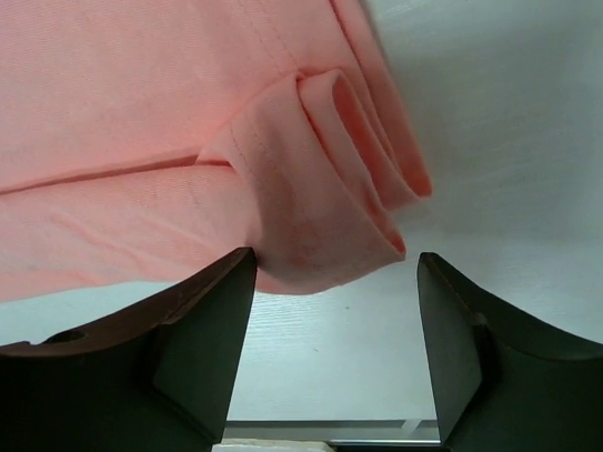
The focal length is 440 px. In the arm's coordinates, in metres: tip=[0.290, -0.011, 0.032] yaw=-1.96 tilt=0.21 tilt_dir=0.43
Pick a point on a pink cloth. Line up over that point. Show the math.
Pink cloth: pixel (199, 102)
Where the gripper would land: (335, 262)
Error right in the picture ≈ -0.049 m
Error up in the picture ≈ 0.044 m
Picture right, in the arm's axes = (cos(yaw), sin(yaw)) = (cos(-1.96), sin(-1.96)) = (-0.379, -0.925)
Picture up, in the arm's axes = (-sin(yaw), cos(yaw)) = (0.925, -0.379)
Move = error right × picture right + error up × picture up = -0.049 × (-0.379, -0.925) + 0.044 × (0.925, -0.379) = (0.059, 0.029) m
New position = tip + move = (0.290, -0.011) + (0.059, 0.029) = (0.349, 0.018) m
Length of the move = √(0.059² + 0.029²) = 0.066 m
Lined up before the move (within 0.02 m)? 0.066 ≥ 0.02, so no
